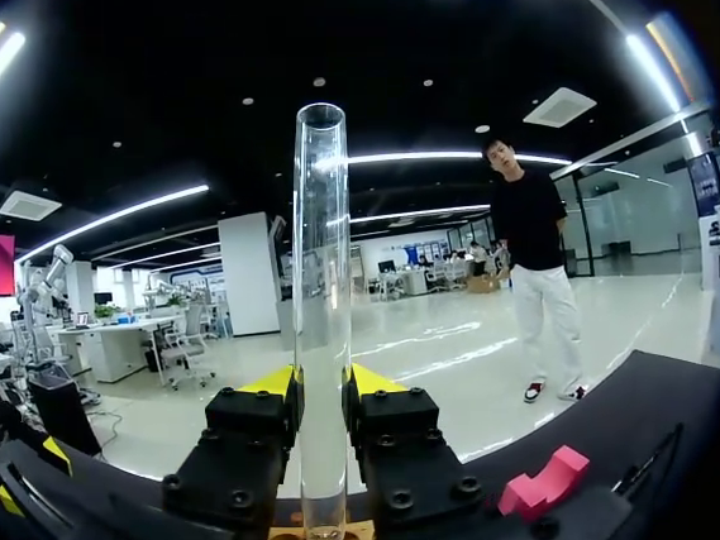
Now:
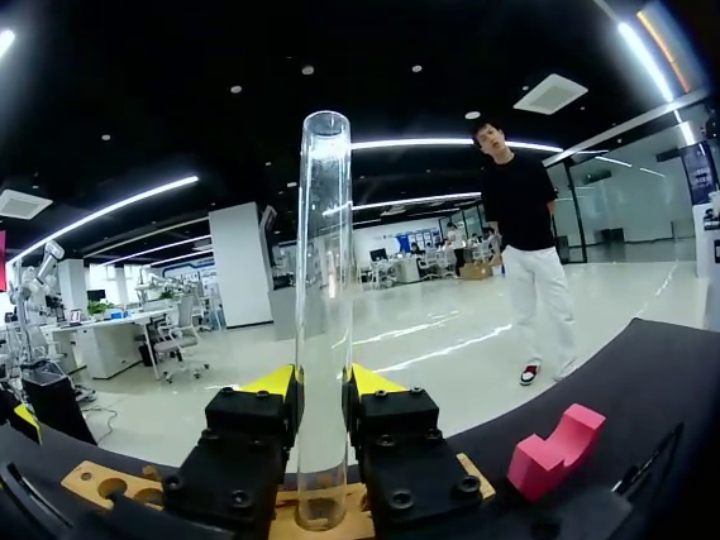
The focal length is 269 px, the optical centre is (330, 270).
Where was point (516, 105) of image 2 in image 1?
[526, 119]
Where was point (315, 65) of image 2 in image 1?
[326, 76]
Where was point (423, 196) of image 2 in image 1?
[431, 208]
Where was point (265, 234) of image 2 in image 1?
[274, 244]
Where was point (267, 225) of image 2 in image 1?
[276, 235]
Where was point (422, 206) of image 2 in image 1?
[430, 218]
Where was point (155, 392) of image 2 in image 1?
[160, 398]
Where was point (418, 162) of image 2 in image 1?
[427, 174]
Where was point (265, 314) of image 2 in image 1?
[272, 323]
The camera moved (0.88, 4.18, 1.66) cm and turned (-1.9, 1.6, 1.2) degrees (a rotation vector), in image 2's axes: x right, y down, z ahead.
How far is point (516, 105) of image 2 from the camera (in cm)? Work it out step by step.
In image 1: (526, 119)
Lens distortion: too large to triangulate
Depth by eye ≈ 265.7 cm
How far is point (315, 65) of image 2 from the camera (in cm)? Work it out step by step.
In image 1: (326, 76)
Lens distortion: too large to triangulate
Depth by eye ≈ 207.2 cm
